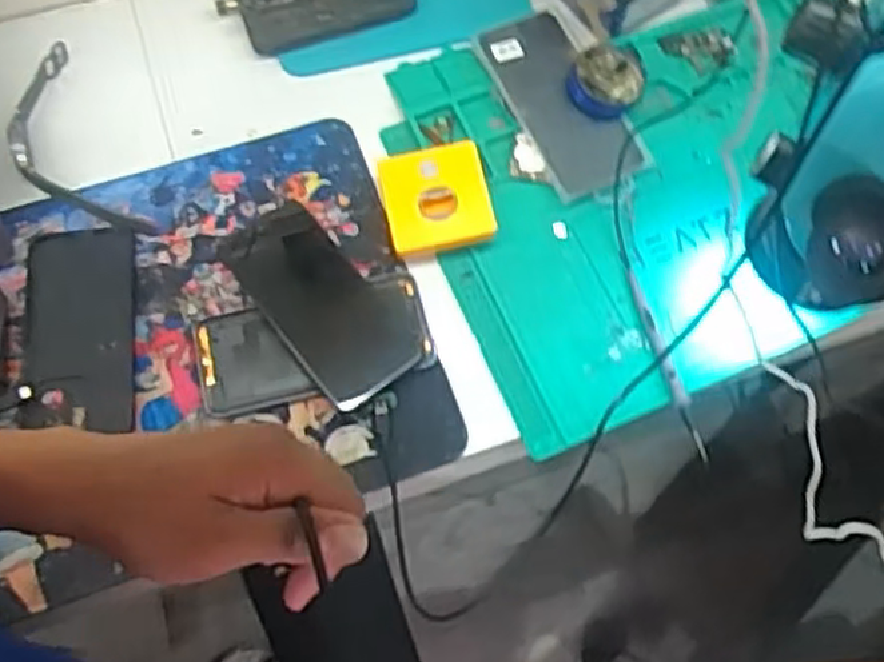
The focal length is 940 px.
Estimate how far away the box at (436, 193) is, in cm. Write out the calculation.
Edges: (423, 149), (449, 251)
Real size ≈ 8.3 cm
Apparent size = √((449 - 423)² + (251 - 149)²) = 105 px
Depth = focal length × real size / apparent size = 940 × 8.3 / 105 = 74.3 cm
